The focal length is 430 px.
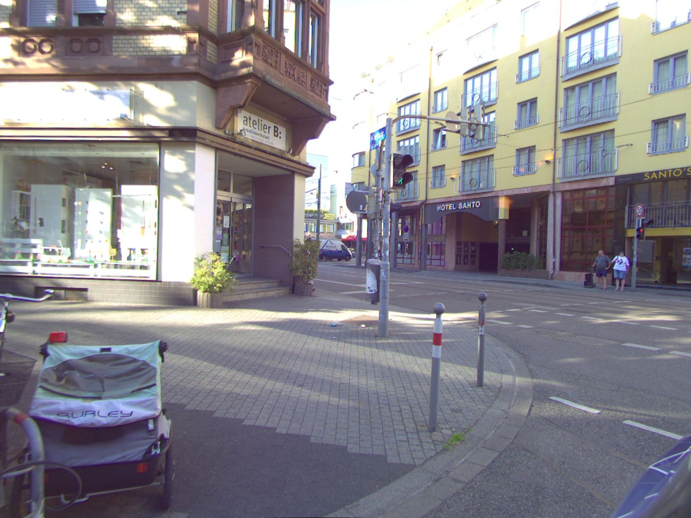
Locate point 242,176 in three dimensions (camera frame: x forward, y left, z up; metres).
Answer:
(13.29, 3.26, 2.51)

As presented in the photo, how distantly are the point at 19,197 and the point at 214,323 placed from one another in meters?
6.54

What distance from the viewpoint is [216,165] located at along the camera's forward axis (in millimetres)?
10691

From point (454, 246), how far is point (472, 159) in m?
7.37

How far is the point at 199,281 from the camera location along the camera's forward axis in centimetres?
843

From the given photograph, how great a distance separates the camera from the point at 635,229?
21399mm

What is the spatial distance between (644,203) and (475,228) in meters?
16.3

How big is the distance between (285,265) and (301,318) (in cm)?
382

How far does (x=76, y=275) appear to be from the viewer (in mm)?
8426

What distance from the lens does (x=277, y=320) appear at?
7.73 m

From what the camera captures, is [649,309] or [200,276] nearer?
[200,276]

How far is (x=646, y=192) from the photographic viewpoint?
21.5 meters

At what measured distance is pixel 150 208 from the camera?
918cm

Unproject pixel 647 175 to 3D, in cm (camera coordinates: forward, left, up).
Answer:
(2093, -1406, 373)

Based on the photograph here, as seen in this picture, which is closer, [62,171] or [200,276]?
[200,276]

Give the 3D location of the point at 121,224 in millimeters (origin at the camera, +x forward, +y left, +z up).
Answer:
(9144, 4932, 724)

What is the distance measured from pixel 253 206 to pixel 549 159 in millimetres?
19329

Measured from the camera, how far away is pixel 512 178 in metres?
26.9

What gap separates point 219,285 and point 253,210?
4.03 m

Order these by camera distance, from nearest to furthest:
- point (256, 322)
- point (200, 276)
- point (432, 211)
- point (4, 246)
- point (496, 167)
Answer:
point (256, 322) < point (200, 276) < point (4, 246) < point (496, 167) < point (432, 211)

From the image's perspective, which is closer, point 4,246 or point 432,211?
point 4,246

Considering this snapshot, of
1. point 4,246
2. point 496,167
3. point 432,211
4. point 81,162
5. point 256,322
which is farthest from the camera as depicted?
point 432,211

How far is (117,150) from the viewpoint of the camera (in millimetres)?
8769
